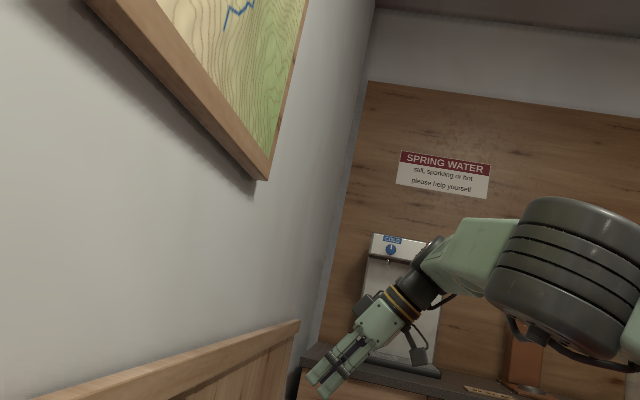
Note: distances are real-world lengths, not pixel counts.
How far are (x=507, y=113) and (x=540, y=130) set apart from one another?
161 mm

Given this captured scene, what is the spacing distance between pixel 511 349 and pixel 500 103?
1074 millimetres

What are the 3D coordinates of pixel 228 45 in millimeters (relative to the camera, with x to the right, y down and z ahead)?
(-96, -162, 483)

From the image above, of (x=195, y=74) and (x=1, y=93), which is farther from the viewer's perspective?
(x=195, y=74)

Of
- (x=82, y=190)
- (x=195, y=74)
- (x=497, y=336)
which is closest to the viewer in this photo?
(x=82, y=190)

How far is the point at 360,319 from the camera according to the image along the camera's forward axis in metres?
0.673

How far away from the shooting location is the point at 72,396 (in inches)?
13.24

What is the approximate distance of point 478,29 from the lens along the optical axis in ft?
7.261

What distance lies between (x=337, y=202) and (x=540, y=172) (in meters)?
0.903

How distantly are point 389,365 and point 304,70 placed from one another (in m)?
1.088

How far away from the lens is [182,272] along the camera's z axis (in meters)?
0.533

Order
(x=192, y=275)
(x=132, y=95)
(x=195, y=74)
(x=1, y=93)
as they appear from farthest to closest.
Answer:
(x=192, y=275)
(x=195, y=74)
(x=132, y=95)
(x=1, y=93)

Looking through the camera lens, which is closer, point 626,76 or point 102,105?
point 102,105

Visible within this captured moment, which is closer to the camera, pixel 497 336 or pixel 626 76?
pixel 497 336

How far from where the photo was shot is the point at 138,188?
15.98 inches

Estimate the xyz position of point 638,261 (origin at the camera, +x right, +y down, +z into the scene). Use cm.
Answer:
(20.7, 4.0, 29.9)

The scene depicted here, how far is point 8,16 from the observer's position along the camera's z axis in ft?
0.807

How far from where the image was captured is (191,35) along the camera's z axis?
15.69 inches

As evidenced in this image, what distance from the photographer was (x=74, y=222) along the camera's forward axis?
329 mm

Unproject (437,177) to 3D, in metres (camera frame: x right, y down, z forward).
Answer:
(0.526, -0.101, 2.061)

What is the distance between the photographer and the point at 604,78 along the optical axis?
2.103 metres

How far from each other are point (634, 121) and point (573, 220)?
2135 millimetres

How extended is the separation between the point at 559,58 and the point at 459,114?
0.544m
